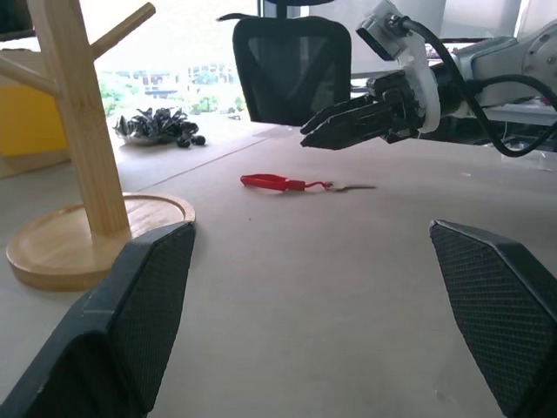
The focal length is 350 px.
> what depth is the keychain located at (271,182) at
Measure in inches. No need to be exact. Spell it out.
sixteen inches
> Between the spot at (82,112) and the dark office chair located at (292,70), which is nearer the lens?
the spot at (82,112)
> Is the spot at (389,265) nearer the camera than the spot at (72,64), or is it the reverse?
the spot at (72,64)
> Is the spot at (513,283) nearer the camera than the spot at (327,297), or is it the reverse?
the spot at (513,283)
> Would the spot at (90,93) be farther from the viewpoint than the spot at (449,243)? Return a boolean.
true
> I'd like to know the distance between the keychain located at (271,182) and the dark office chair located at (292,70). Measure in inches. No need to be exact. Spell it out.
twenty-nine inches
